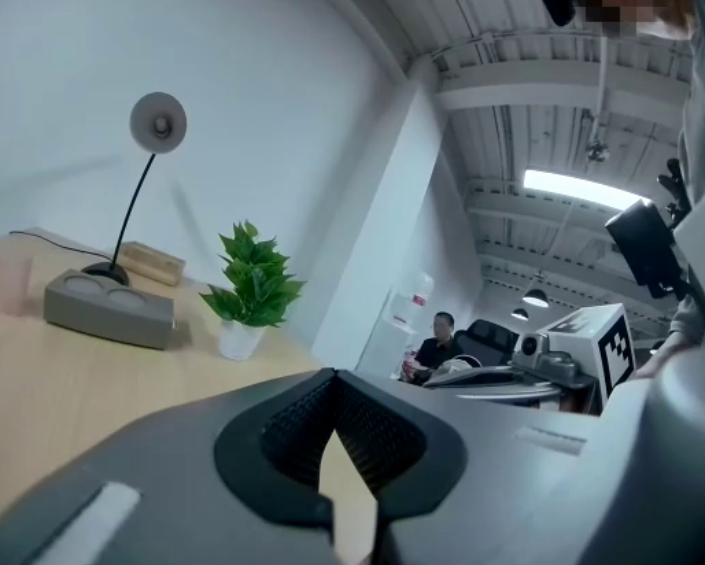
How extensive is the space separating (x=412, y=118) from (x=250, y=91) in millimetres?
1032

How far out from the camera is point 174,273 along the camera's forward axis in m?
0.56

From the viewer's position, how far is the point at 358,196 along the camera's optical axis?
1.15 metres

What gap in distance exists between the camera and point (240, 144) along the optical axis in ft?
2.31

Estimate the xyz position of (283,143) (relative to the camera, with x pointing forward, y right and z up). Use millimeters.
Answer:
(839, -320, 670)

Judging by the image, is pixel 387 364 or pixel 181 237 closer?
pixel 181 237

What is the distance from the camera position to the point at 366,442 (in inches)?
3.10

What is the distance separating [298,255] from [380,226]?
50.8 centimetres

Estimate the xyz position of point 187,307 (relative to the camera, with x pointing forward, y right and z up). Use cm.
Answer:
(49.0, -47.5, -7.8)

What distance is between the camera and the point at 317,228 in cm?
115.1

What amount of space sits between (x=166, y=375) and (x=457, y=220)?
338.4 cm

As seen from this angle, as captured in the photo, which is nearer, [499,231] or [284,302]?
[284,302]

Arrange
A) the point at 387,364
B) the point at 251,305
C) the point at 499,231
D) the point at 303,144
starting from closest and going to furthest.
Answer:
the point at 251,305 → the point at 303,144 → the point at 387,364 → the point at 499,231

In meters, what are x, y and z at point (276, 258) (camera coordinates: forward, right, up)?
(0.417, -0.161, 0.051)

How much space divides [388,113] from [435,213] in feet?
4.41

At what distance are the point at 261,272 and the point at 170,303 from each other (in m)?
0.21

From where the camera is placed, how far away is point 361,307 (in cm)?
126.7

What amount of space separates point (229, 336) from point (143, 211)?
2.130 ft

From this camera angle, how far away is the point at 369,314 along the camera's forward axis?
135.3cm

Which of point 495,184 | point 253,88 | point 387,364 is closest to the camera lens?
point 253,88

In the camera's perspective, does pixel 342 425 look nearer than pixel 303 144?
Yes

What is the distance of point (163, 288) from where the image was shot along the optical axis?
511 millimetres

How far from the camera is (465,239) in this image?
11.005 ft
